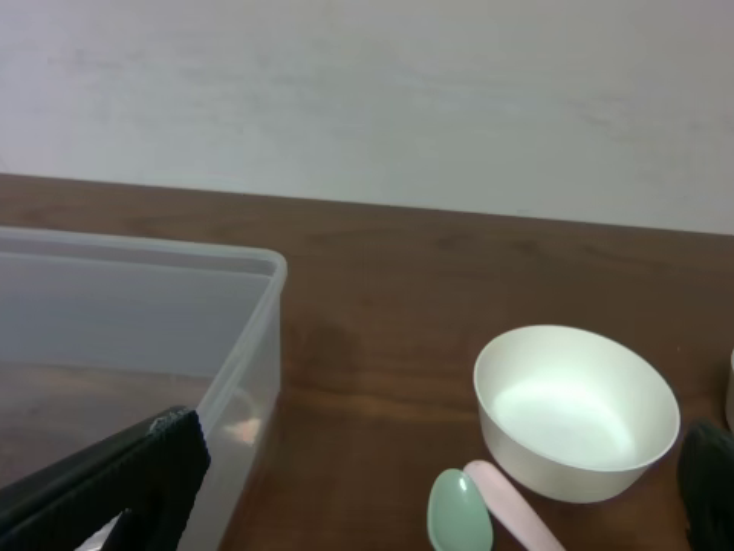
Prompt: Which side should I shove the pink spoon at 508,505 from, right or left, so it slides out of the frame across the closer side edge?
Response: left

Prompt: Because of the pink spoon at 508,505, which side of the frame is the risky lane, left or right?
Response: right

